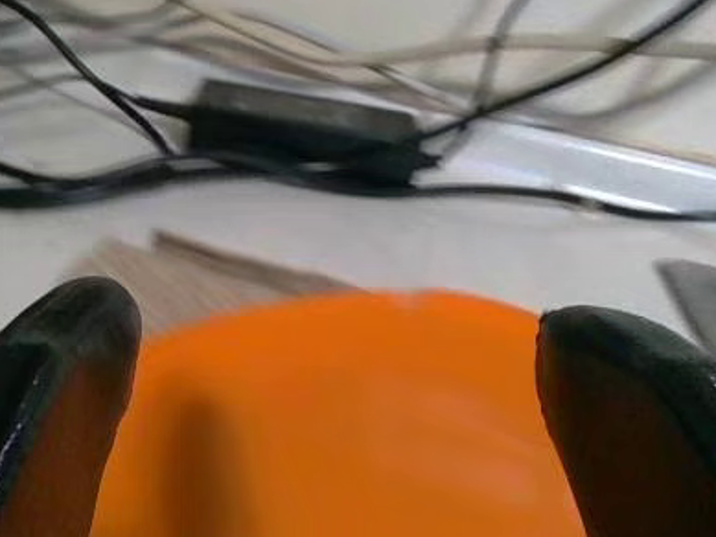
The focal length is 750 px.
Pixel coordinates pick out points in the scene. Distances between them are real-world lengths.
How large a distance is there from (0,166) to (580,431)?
1.097ft

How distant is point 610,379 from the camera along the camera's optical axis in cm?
8.6

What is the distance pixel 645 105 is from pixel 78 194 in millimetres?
342

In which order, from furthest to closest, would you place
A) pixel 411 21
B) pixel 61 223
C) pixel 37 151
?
pixel 411 21 → pixel 37 151 → pixel 61 223

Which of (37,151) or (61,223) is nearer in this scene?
(61,223)

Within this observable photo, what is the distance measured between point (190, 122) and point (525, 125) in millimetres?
212

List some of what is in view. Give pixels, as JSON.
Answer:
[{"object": "plate", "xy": [363, 515]}]

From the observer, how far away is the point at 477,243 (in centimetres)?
41.2

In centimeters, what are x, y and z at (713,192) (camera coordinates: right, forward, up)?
(22.0, 49.1, 4.8)

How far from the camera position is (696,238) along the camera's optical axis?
18.77 inches

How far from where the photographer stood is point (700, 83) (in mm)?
468

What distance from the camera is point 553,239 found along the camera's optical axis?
43.5cm

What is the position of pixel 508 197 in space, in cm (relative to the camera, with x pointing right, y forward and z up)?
(9.2, 47.3, 4.4)

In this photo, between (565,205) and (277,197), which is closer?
(277,197)

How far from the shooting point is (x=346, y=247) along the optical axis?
0.375m

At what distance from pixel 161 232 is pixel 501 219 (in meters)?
0.205

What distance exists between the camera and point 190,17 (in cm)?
45.2

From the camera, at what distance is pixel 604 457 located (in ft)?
0.286
